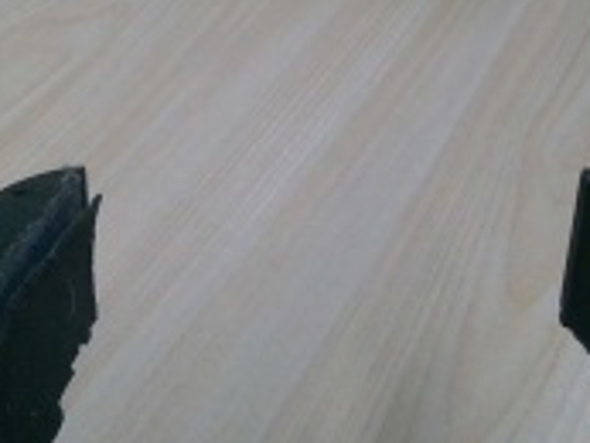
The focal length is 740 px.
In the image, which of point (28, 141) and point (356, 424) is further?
point (28, 141)

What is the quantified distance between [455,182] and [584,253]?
117 millimetres

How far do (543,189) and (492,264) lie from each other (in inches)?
1.24

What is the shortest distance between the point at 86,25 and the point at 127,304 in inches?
4.61

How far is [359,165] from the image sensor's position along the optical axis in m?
0.218

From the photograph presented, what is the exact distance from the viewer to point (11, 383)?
0.073 m

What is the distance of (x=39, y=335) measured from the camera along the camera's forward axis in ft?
0.263

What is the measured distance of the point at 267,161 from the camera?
0.219 metres

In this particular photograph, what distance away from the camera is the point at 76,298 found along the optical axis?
0.301 feet

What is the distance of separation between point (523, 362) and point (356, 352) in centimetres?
4.0

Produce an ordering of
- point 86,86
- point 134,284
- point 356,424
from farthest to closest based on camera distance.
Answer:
point 86,86
point 134,284
point 356,424

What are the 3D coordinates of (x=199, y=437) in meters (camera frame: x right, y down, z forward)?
(-0.022, 0.048, 0.169)

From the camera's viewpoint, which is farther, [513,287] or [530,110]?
[530,110]

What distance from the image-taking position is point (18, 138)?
8.79 inches

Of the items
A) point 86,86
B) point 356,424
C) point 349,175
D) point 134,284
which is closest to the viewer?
point 356,424

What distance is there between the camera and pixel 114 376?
6.99 inches

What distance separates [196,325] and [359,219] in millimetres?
54

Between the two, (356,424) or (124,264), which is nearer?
(356,424)

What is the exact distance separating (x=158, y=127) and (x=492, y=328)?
0.372 ft

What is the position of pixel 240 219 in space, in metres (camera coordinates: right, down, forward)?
(-0.015, -0.001, 0.206)

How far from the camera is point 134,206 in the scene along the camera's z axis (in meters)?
0.208

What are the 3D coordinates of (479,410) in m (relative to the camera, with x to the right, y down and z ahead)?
(0.042, 0.043, 0.174)

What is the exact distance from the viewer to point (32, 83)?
9.36 inches
